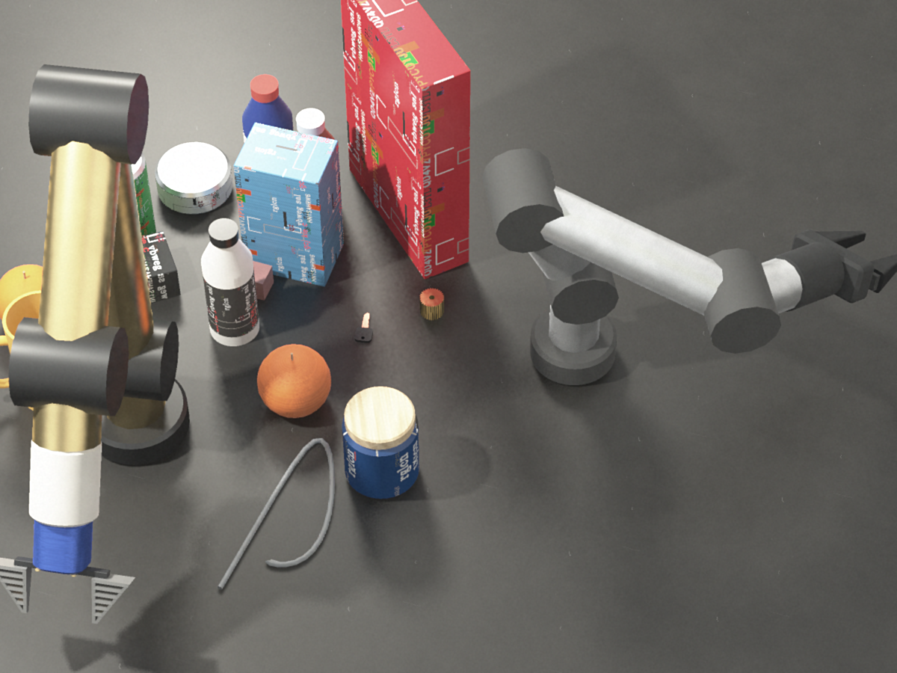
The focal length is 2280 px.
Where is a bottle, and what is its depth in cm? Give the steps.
Location: (229, 286)
Endpoints: (204, 285), (254, 279)
Size in the image = sqrt((254 - 204)^2 + (285 - 279)^2) = 50 px
Real size ≈ 5.3 cm
Depth = focal length * real size / size in the image = 2280 * 5.3 / 50 = 241.7 cm
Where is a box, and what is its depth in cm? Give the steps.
Location: (160, 268)
Endpoints: (156, 232), (165, 298)
Size in the image = sqrt((165 - 156)^2 + (298 - 232)^2) = 67 px
Real size ≈ 7.3 cm
Depth = focal length * real size / size in the image = 2280 * 7.3 / 67 = 248.4 cm
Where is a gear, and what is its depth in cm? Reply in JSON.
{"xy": [431, 303], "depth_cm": 244.1}
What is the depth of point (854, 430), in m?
2.362
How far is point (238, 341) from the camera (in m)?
2.429
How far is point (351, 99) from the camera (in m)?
2.490
